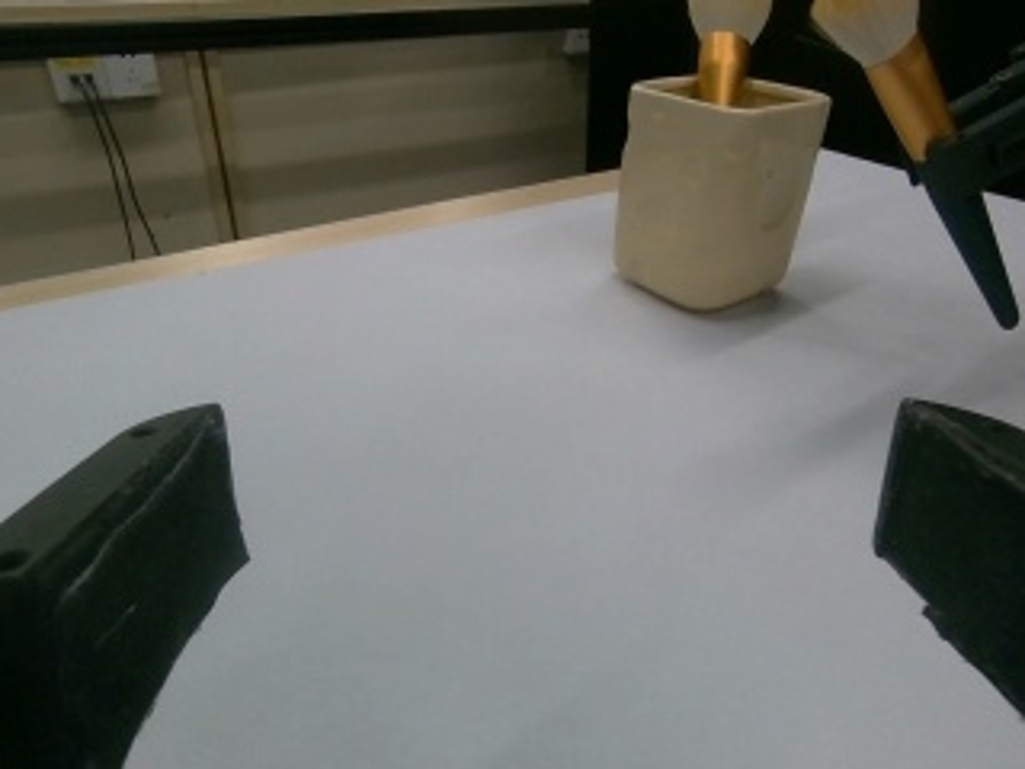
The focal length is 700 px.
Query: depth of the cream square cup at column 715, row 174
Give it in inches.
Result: 13.2 inches from the camera.
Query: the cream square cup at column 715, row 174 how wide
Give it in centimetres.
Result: About 9.7 centimetres, judging by the image.
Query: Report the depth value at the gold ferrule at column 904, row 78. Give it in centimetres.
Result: Depth: 25.0 centimetres.
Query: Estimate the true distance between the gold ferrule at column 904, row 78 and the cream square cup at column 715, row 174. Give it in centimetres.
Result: Looks like 9.6 centimetres.
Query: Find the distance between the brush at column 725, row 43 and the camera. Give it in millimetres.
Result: That's 372 millimetres.
